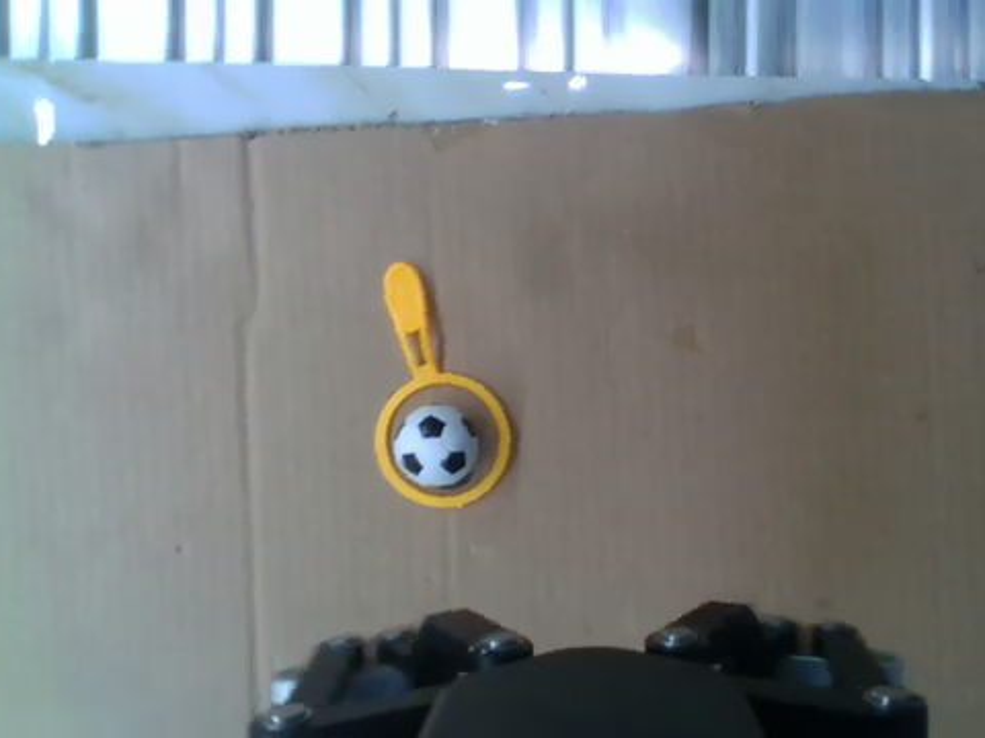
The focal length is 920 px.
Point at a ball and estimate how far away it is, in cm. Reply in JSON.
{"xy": [438, 443], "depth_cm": 38.4}
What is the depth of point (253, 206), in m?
0.413
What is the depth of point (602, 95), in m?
0.423
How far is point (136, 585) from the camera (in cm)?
41.2
